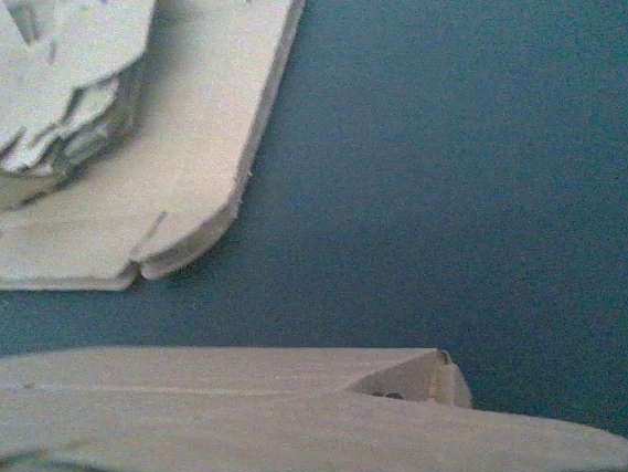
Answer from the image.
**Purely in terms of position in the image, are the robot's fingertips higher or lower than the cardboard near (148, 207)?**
Lower.

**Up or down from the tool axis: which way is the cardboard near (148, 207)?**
Down.

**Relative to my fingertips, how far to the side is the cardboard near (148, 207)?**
Left by 15.8 cm.

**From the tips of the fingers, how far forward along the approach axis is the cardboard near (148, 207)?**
Approximately 23.6 cm.

